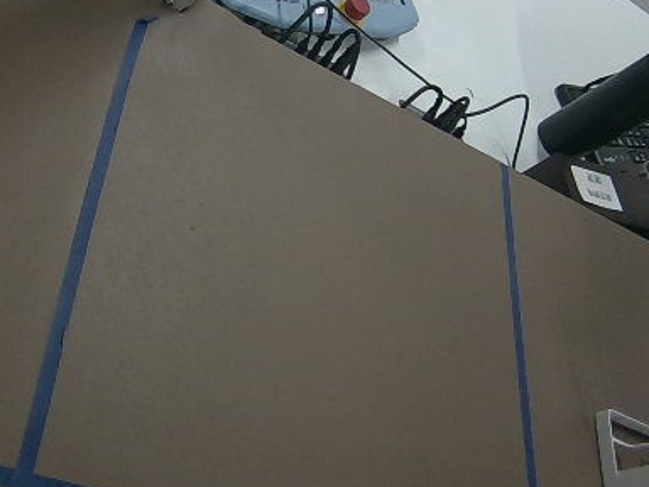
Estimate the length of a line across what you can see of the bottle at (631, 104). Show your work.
Actual size ≈ 6.7 cm
Edges: (614, 74), (641, 121)
Apparent size = sqrt((641 - 614)^2 + (121 - 74)^2) = 54 px
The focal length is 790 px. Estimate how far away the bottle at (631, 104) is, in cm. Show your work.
Depth = focal length * actual size / apparent size = 790 * 6.7 / 54 = 98.0 cm
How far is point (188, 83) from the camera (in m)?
0.608
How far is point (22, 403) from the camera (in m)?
0.430
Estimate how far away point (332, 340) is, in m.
0.571
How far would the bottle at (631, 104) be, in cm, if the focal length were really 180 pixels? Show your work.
Depth = focal length * actual size / apparent size = 180 * 6.7 / 54 = 22.3 cm
